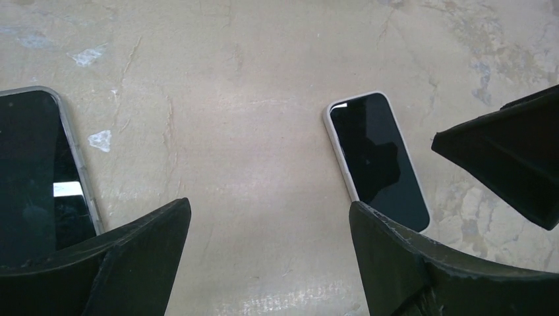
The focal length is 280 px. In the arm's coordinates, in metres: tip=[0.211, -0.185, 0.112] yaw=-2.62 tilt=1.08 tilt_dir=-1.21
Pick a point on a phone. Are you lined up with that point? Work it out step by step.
Phone: pixel (378, 158)
Where the gripper would land if lowered vertically: (239, 212)
Error right in the image ≈ 0.132 m
Error up in the image ≈ 0.055 m
Image right, in the arm's axes = (cos(yaw), sin(yaw)) = (cos(-2.62), sin(-2.62)) = (-0.867, -0.498)
Image up, in the arm's axes = (-sin(yaw), cos(yaw)) = (0.498, -0.867)
Move = error right × image right + error up × image up = 0.132 × (-0.867, -0.498) + 0.055 × (0.498, -0.867) = (-0.087, -0.113) m
Target = tip + move = (0.211, -0.185) + (-0.087, -0.113) = (0.124, -0.298) m
Length of the move = √((-0.087)² + (-0.113)²) = 0.143 m
Lined up (within 0.02 m)? 0.143 ≥ 0.02, so no
